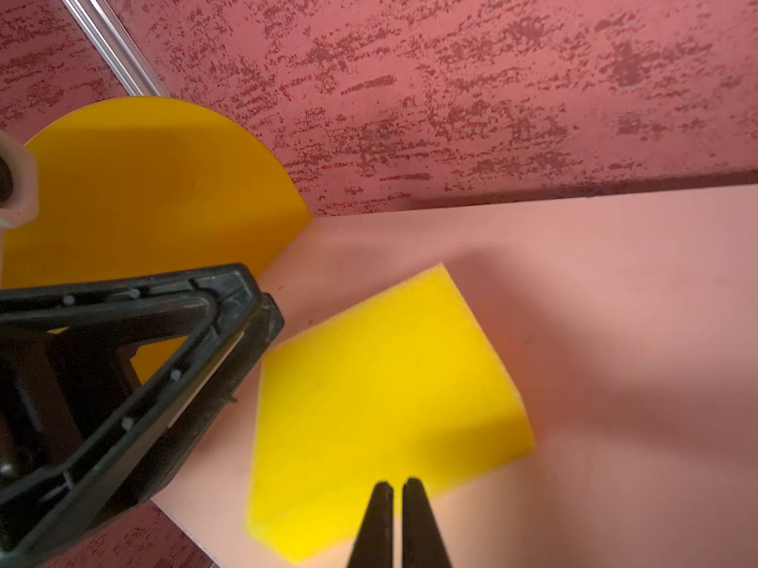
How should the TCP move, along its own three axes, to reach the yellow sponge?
It's 0.00 meters to the right, 0.00 meters up and 0.03 meters forward.
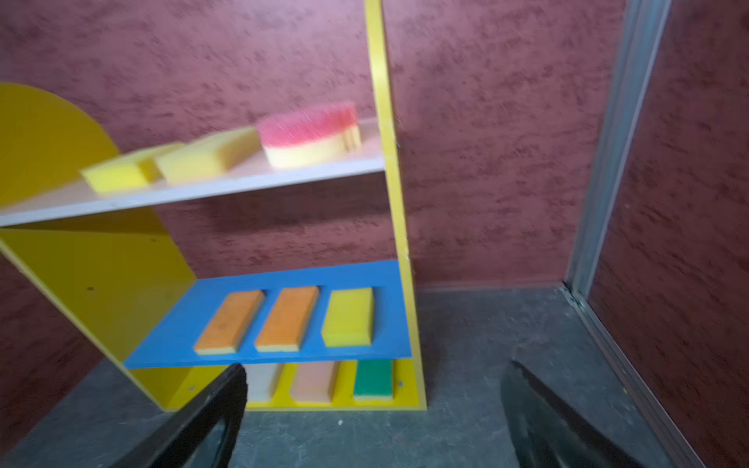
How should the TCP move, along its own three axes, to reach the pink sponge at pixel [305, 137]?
It's 0.06 meters to the left, 0.05 meters up and 0.20 meters forward.
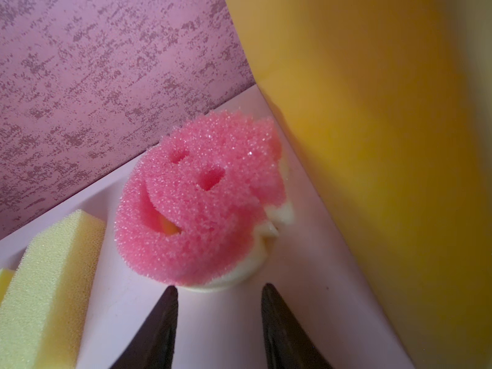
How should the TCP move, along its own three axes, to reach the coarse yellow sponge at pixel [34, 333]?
It's 0.11 meters to the left, 0.05 meters down and 0.01 meters forward.
